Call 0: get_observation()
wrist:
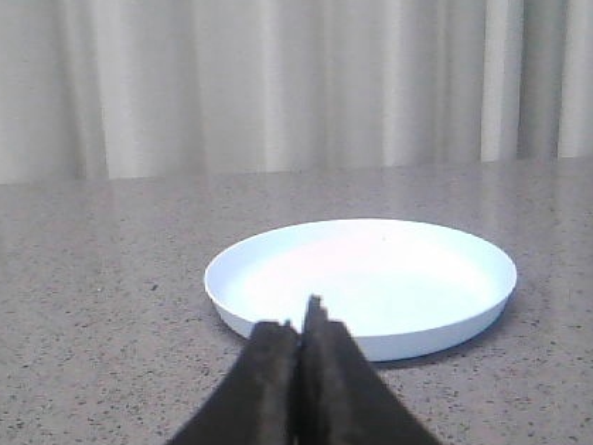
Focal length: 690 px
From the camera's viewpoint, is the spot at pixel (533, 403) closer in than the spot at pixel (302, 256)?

yes

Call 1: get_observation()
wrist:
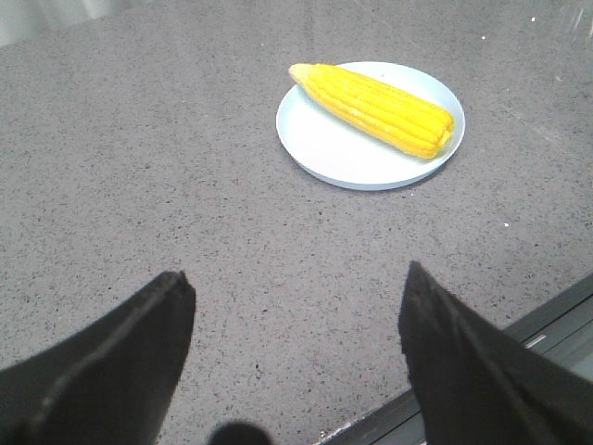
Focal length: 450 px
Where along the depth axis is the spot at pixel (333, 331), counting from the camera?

approx. 33.0 centimetres

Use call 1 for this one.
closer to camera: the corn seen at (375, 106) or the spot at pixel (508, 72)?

the corn seen at (375, 106)

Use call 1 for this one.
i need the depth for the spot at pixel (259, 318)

approx. 34.1 centimetres

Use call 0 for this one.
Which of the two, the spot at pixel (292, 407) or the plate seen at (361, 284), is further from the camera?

the plate seen at (361, 284)

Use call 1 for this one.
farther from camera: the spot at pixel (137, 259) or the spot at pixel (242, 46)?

the spot at pixel (242, 46)

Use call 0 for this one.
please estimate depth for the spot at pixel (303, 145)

approx. 76.1 centimetres

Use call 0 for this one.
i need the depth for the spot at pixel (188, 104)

approx. 75.3 centimetres

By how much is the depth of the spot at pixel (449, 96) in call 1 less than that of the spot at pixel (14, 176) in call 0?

29.9 centimetres

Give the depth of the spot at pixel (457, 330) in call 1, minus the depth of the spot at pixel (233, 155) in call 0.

-68.0 centimetres

